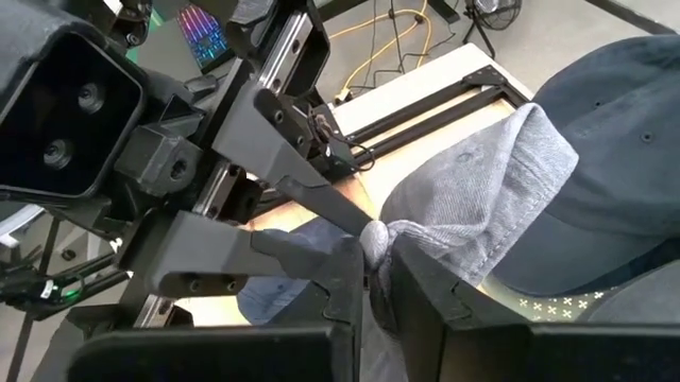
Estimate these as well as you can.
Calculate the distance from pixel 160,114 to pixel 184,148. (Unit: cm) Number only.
1.6
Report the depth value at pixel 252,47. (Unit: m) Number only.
0.139
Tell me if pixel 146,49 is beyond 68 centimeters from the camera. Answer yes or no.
yes
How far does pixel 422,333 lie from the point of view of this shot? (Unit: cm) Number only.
7.0
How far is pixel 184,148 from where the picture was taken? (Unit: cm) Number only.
12.2
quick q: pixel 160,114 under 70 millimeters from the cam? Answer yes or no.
no
